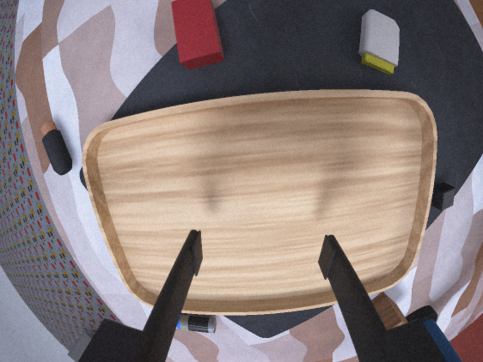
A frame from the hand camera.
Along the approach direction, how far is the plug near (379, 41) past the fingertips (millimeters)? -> 30 mm more.
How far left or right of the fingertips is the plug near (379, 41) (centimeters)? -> Roughly 8.3 cm right.
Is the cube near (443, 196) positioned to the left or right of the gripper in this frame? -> The cube near (443, 196)? right.
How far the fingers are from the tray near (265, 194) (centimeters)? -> The tray near (265, 194) is 4.2 cm away.
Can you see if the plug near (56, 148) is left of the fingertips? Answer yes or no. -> yes
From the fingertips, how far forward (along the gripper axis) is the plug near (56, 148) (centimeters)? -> 2.8 cm ahead.
